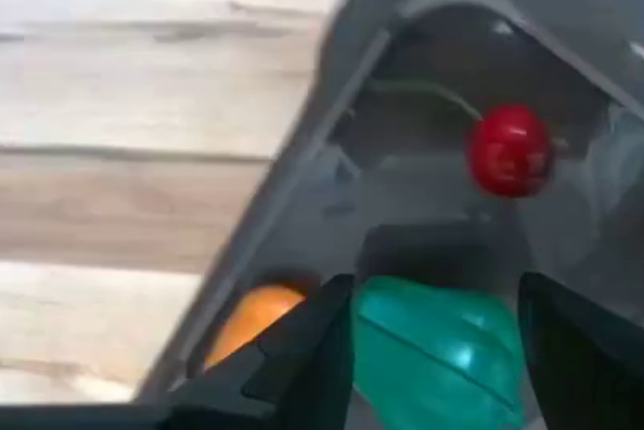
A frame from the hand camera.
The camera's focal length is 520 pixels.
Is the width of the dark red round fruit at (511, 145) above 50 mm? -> Nope.
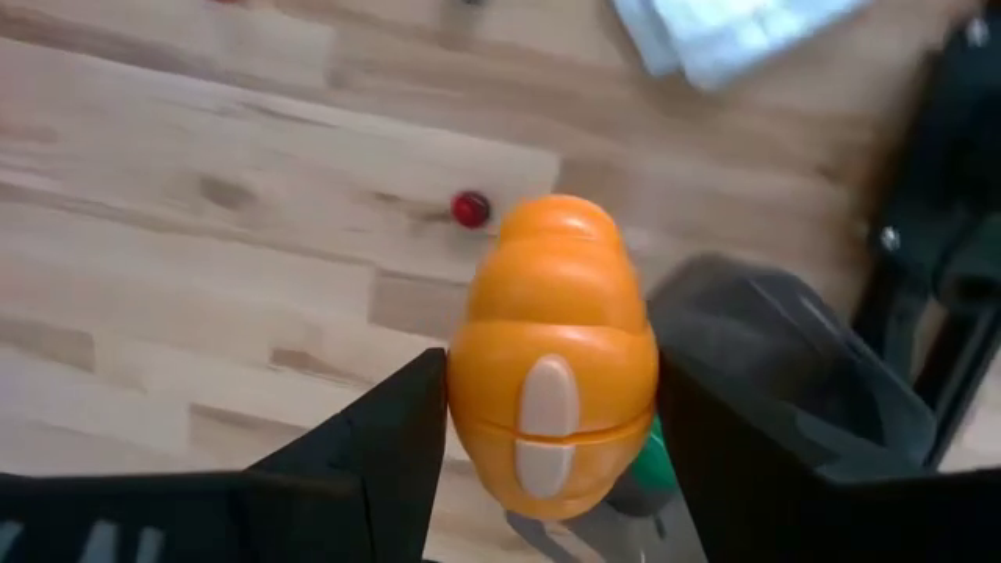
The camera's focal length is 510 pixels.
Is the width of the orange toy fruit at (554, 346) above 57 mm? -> Nope.
